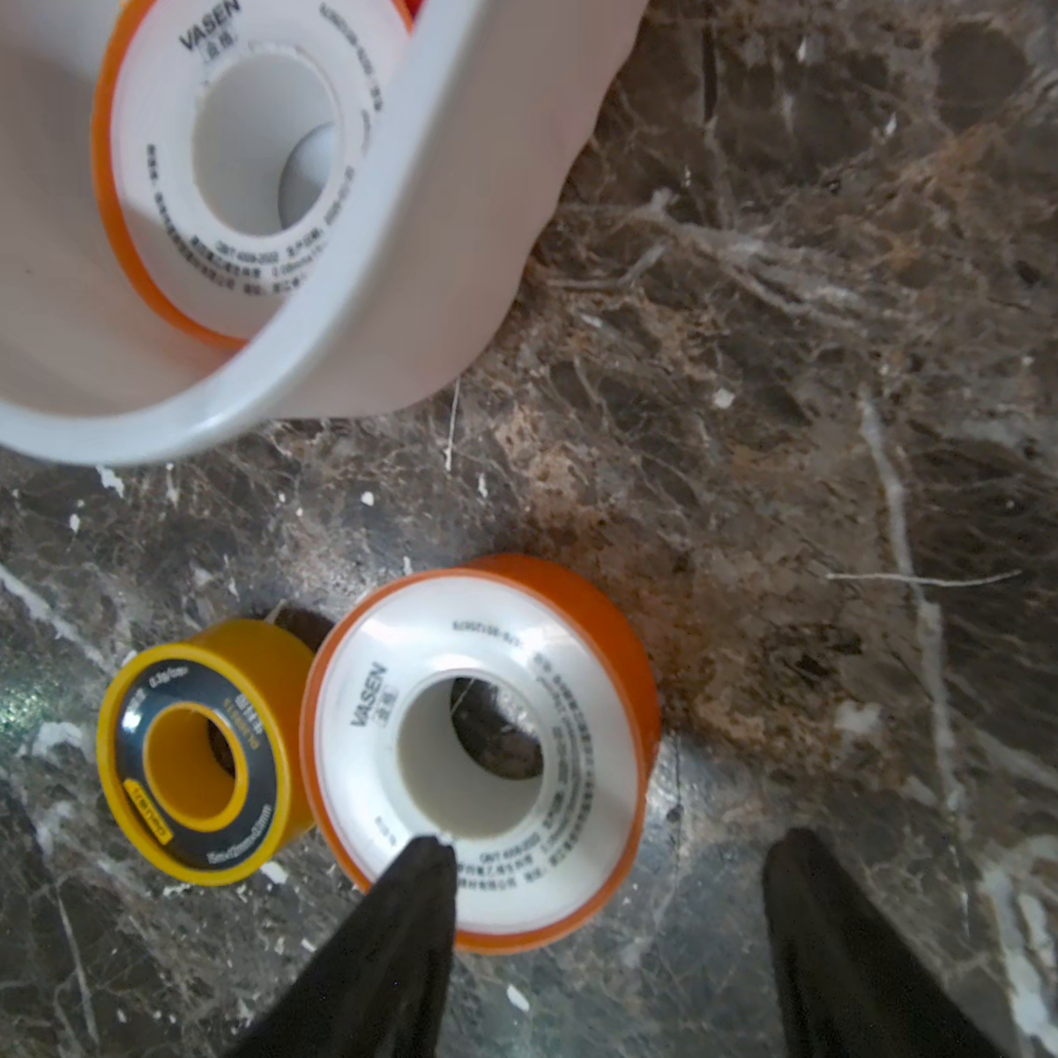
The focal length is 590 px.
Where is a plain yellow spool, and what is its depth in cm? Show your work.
Location: (204, 696)
Edges: (204, 631), (205, 885)
Size in pixels = √((205 - 204)² + (885 - 631)²) = 254 px
Actual size ≈ 5.6 cm
Distance from the camera = focal length · actual size / size in pixels = 590 · 5.6 / 254 = 13.0 cm
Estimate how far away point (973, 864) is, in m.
0.121
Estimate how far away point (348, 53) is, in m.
0.106
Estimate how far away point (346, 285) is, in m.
0.067
